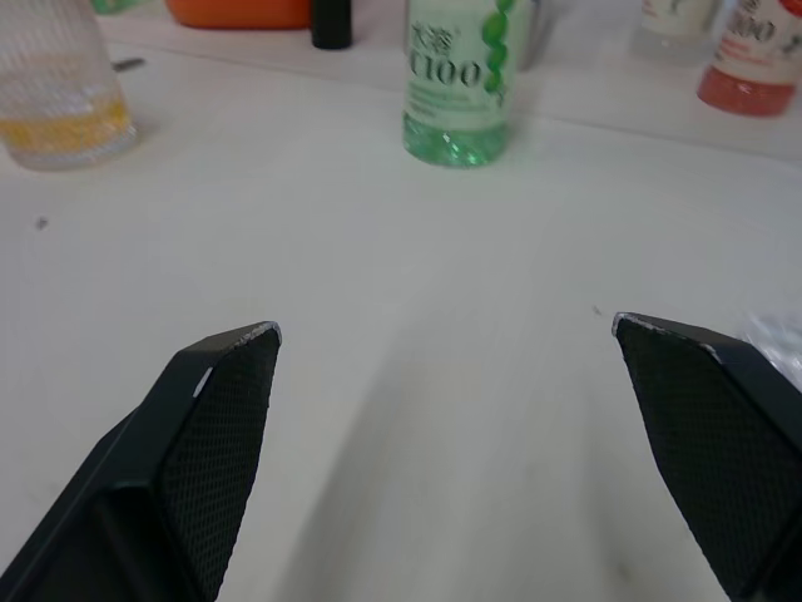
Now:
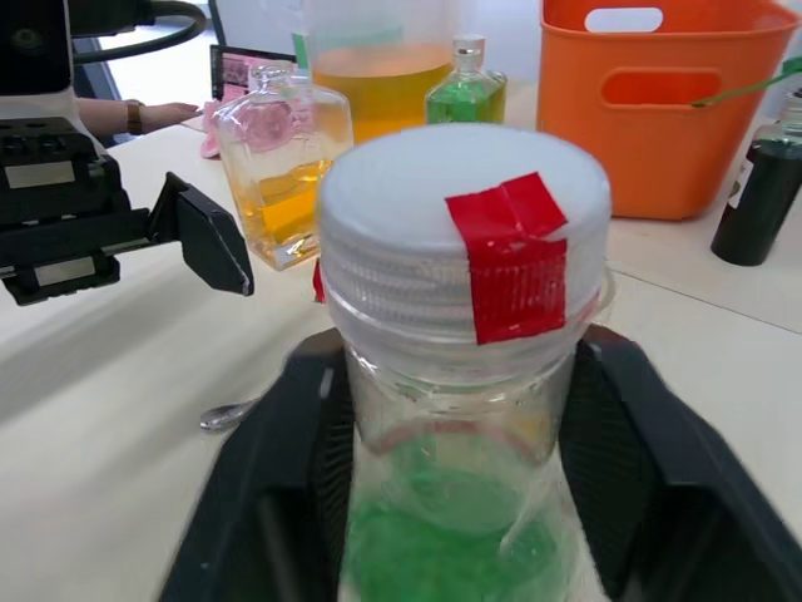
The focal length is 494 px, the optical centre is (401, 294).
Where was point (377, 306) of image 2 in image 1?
out of view
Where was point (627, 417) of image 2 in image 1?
on the gripper
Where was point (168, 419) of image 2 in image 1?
out of view
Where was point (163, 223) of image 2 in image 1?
out of view
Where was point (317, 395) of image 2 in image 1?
on the gripper
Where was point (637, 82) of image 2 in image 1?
out of view
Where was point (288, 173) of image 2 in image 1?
out of view
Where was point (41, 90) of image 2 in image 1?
out of view
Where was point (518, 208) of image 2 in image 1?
out of view
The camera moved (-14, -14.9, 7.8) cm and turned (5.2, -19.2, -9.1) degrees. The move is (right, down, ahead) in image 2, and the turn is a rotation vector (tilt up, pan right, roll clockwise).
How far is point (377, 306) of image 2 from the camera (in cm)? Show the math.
In image 1: out of view, so can't triangulate
Estimated depth ≈ 6.3 cm
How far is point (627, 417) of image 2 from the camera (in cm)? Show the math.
In image 1: it moves with the camera, so can't triangulate
Estimated depth ≈ 6.2 cm
